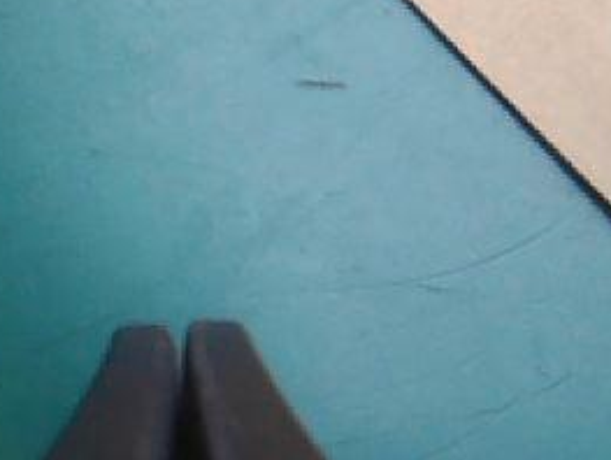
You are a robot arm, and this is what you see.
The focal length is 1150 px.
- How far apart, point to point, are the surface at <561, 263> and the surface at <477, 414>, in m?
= 0.030
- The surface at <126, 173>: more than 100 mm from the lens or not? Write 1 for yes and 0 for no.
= 1
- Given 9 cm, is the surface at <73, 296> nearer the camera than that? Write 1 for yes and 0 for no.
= 0
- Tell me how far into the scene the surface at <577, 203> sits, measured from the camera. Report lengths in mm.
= 209
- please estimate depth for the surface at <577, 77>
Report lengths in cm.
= 21.0
